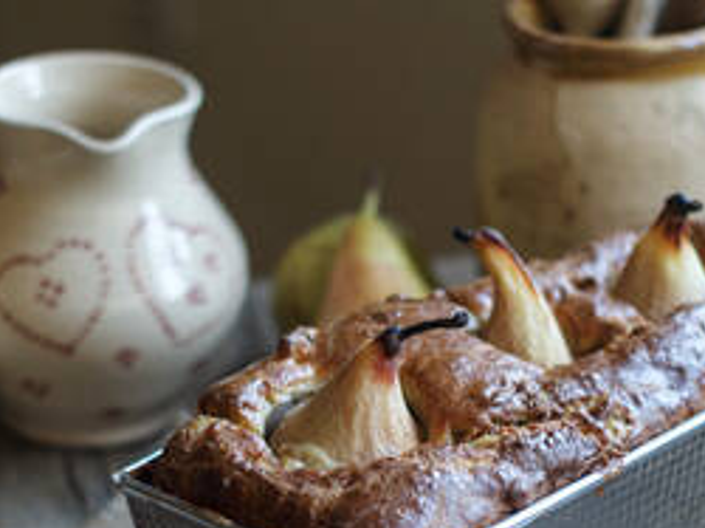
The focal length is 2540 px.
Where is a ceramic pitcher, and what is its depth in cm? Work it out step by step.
Location: (91, 249)
Edges: (86, 52), (97, 444)
Size in pixels = sqrt((97 - 86)**2 + (444 - 52)**2) = 392 px
Physical size ~ 15.2 cm
Depth = focal length * physical size / size in pixels = 2540 * 15.2 / 392 = 98.5 cm
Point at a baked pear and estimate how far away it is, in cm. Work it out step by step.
Location: (356, 408)
Edges: (294, 467), (461, 312)
Size in pixels = sqrt((461 - 294)**2 + (467 - 312)**2) = 228 px
Physical size ~ 7.2 cm
Depth = focal length * physical size / size in pixels = 2540 * 7.2 / 228 = 80.2 cm
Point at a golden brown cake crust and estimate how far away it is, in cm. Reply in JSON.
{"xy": [503, 399], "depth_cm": 81.7}
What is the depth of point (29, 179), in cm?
97.4
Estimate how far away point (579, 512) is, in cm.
80.1
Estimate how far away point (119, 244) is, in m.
0.97
